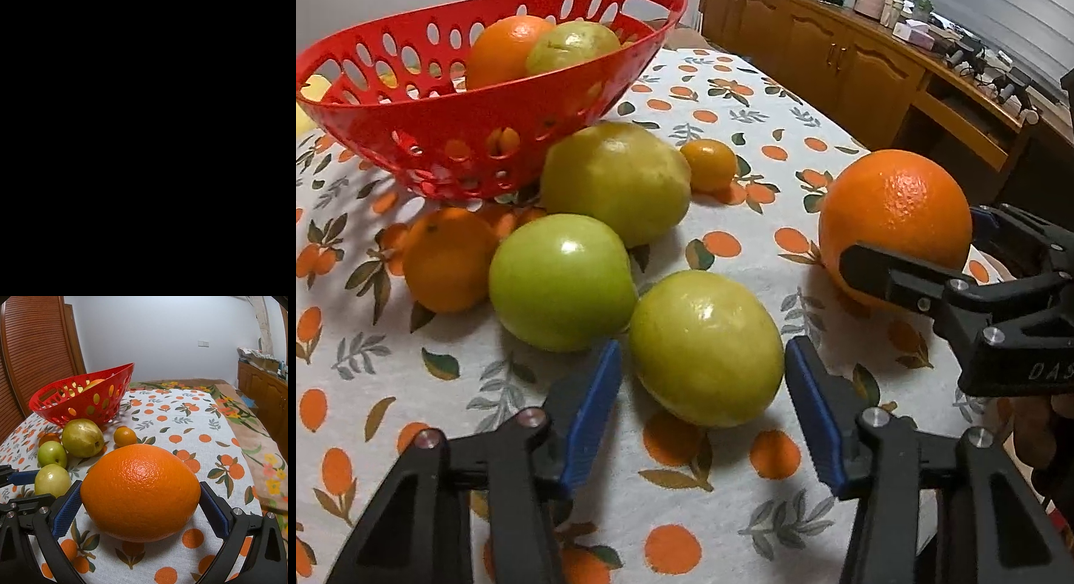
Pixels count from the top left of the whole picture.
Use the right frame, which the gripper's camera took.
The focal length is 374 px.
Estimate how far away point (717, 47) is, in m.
1.934
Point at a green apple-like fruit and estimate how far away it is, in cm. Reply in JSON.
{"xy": [560, 283], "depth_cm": 11.0}
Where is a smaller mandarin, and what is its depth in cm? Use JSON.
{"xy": [708, 164], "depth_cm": 20.5}
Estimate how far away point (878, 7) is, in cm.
130.1
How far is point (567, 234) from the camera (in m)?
0.118
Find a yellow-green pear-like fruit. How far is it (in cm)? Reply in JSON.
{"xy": [615, 179], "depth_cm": 14.0}
